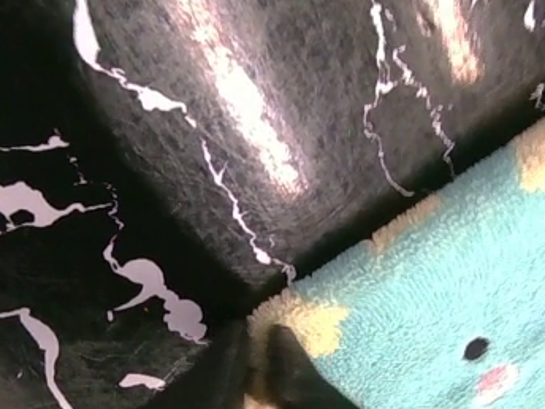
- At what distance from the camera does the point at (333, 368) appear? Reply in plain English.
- Maybe 15.9 cm.
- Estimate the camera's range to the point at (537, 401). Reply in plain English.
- Close to 20.3 cm.
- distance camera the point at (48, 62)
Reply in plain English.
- Looks like 10.8 cm.
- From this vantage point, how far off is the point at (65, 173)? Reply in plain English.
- 11.7 cm.
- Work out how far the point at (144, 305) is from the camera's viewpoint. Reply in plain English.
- About 13.6 cm.
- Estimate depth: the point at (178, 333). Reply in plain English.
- Roughly 14.3 cm from the viewpoint.
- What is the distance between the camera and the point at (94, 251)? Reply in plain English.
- Maybe 12.6 cm.
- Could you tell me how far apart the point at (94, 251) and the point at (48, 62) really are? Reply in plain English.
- Close to 3.9 cm.
